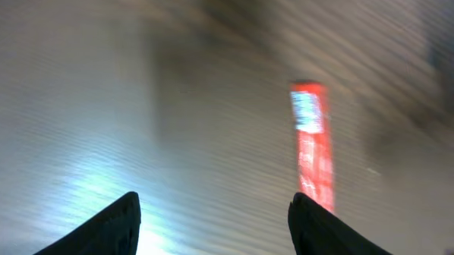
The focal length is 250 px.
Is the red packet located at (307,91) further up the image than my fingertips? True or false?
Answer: true
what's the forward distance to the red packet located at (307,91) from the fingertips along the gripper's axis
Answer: ~13.9 cm
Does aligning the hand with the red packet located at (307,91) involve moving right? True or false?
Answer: true
